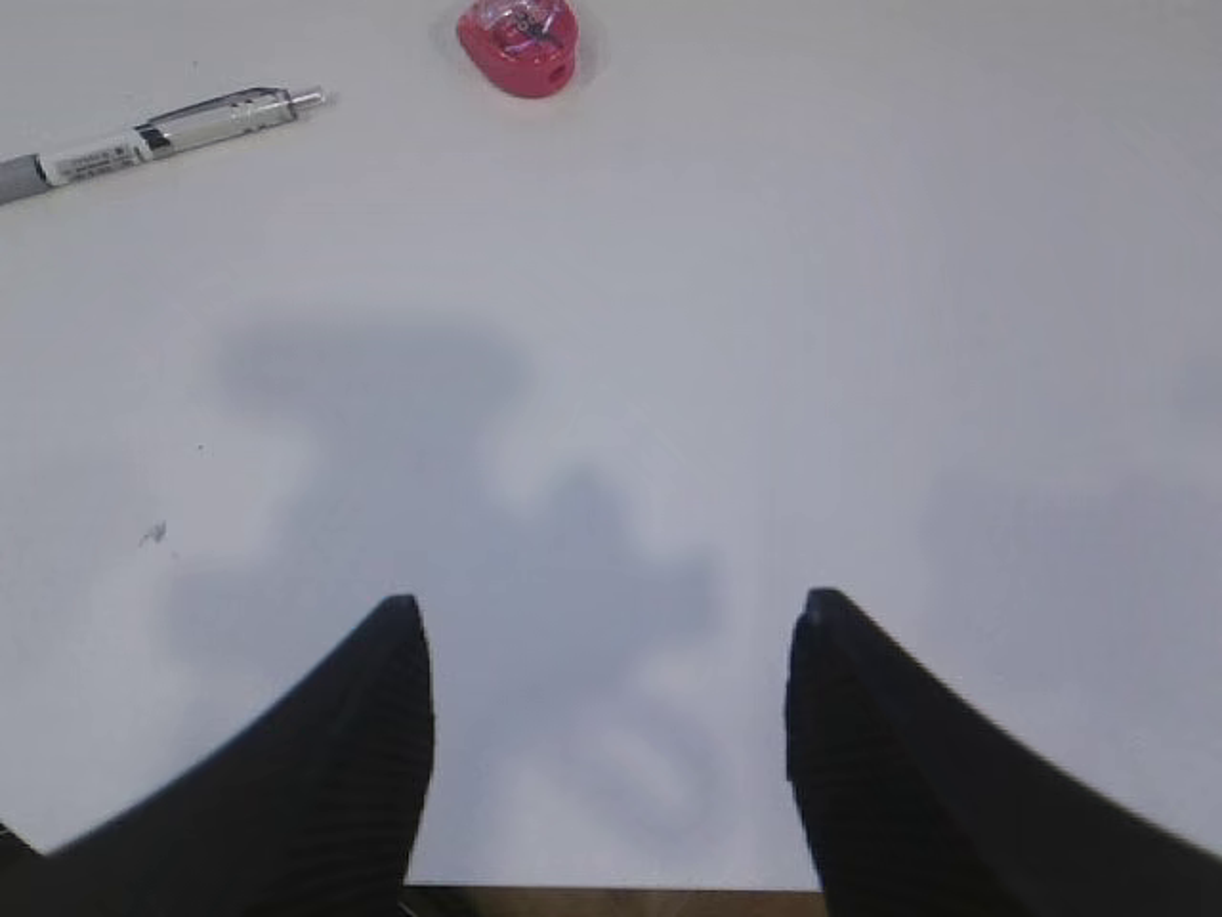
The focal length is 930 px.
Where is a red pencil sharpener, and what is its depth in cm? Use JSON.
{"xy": [520, 39], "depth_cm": 33.4}
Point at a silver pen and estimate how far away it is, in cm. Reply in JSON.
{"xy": [231, 115], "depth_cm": 32.4}
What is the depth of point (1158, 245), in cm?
34.9
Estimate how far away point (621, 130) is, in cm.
34.5
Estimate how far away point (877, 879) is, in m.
0.09
